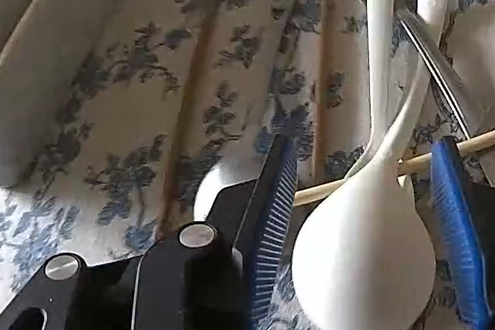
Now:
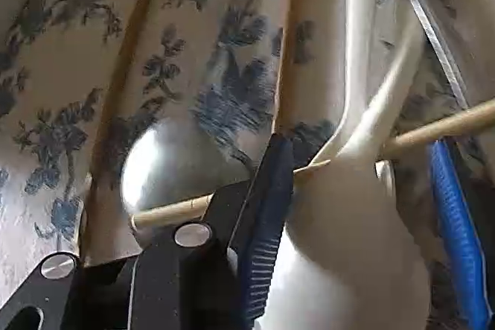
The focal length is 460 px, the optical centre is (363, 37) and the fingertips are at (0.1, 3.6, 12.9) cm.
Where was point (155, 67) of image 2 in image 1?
[213, 115]
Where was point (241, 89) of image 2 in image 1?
[290, 128]
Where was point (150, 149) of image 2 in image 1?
[215, 180]
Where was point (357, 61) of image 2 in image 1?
[377, 100]
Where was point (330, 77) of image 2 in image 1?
[358, 115]
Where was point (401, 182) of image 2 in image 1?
[419, 190]
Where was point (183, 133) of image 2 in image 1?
[244, 166]
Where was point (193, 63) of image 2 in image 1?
[246, 111]
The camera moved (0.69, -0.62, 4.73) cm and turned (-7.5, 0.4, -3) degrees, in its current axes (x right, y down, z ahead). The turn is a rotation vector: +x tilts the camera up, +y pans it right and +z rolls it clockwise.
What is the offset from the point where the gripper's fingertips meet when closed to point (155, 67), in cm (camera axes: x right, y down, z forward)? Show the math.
Same point in image 1: (213, 115)
Lens distortion: too large to triangulate
Estimated depth ≈ 17.1 cm
Right of the camera ≈ -8.4 cm
Down from the camera ≈ 1.2 cm
Offset = (right, down, depth) - fingertips = (-8.4, 1.2, 17.1) - (0.1, 3.6, 12.9) = (-8.5, -2.4, 4.2) cm
If I closed now, would that point be between the fingertips? no
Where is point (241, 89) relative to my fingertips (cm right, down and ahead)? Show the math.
Same point in image 1: (290, 128)
Lens distortion: small
Without the rotation = (290, 128) rotated by (7.5, -0.4, 3) degrees = (285, 63)
Disparity in x = 285 - 241 = 44 px
Pixels from centre = 285 - 363 = -78 px
Depth = (focal length × move right - pixels from centre × move ahead) / disparity = (460 × 0.69 - (-78) × 4.73) / 44 = (317.4 - (-368.94)) / 44 = 686.34 / 44 = 15.6 cm
Right of the camera ≈ -4.3 cm
Down from the camera ≈ 1.8 cm
Offset = (right, down, depth) - fingertips = (-4.3, 1.8, 15.6) - (0.1, 3.6, 12.9) = (-4.4, -1.8, 2.7) cm
If I closed now, would that point be between the fingertips? no
